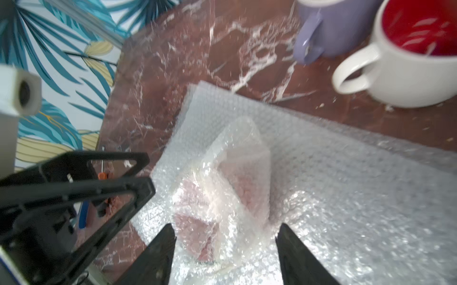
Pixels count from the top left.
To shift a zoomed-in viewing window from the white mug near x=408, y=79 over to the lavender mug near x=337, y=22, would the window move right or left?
left

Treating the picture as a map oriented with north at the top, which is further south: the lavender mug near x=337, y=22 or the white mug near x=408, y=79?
the white mug

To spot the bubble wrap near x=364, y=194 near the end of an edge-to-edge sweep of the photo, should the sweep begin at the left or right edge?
left

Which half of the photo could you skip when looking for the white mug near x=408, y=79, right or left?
left

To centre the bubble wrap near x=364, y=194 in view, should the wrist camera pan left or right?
right

